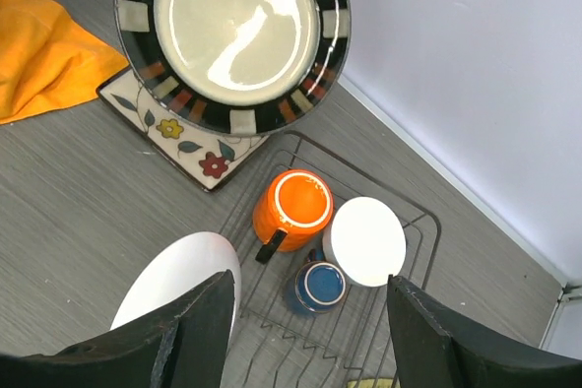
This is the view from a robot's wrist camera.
(1) How far is the dish rack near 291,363 in front of your fingers, counting only the gripper's forward direction?
Solution: 11.4 cm
(2) How far do I shift left or right to line up with the orange mug?
Solution: left by 2.5 cm
(3) Along the line the hand is pointing, how far ahead of the fingertips does the dark-blue cup near 316,290 lie?
Solution: 15.4 cm
(4) Is the orange mug still farther away than 45 cm along the line the tool tip is pointing? Answer yes or no.
Solution: no
(5) How far is the dark-blue cup near 316,290 laterally from where the fingertips are?
Solution: right by 0.2 cm
(6) Camera view: the dish rack left or right of the gripper?
Solution: left
